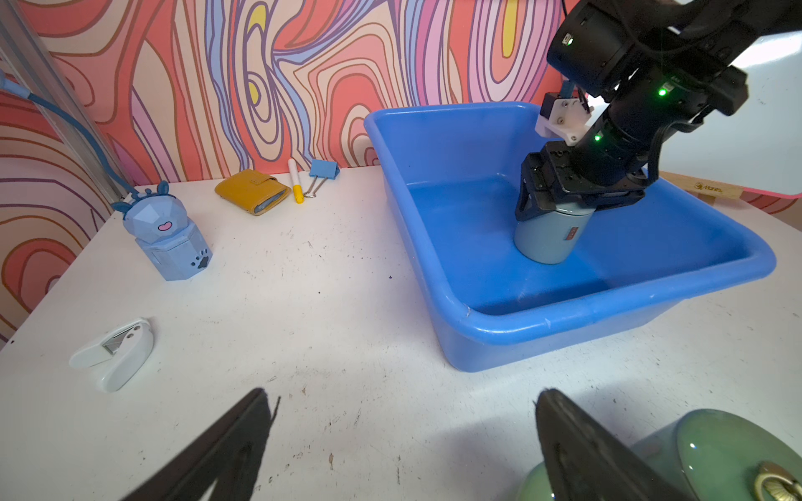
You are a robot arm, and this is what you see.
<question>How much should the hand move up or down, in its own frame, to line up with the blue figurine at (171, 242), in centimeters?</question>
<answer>Go 5.6cm down.</answer>
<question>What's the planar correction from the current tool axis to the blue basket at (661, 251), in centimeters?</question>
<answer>It's 28.8cm to the right and 5.8cm down.</answer>
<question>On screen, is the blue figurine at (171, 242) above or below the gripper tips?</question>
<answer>The blue figurine at (171, 242) appears above the gripper tips in the picture.</answer>
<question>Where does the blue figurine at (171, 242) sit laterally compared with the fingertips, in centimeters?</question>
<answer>My estimate is 27.0cm to the left.</answer>
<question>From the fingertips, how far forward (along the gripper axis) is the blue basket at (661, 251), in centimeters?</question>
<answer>Roughly 21.3cm.</answer>
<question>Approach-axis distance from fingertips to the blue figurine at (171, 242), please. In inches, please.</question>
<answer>The blue figurine at (171, 242): 9.1in.</answer>
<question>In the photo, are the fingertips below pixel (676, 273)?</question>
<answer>Yes.</answer>
